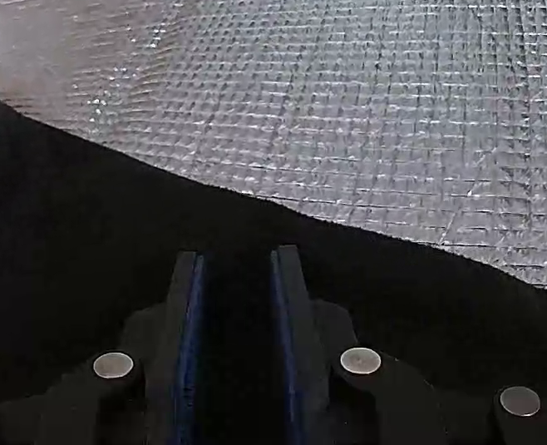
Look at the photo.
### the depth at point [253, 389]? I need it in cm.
It's about 11.7 cm away.

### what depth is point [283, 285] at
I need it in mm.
Approximately 101 mm.

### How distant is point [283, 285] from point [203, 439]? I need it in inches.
Around 1.7 in, point to point.

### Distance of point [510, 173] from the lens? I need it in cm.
12.9 cm, roughly.

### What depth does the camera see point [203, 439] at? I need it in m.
It's roughly 0.112 m from the lens.

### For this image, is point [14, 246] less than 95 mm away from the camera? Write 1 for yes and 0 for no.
0

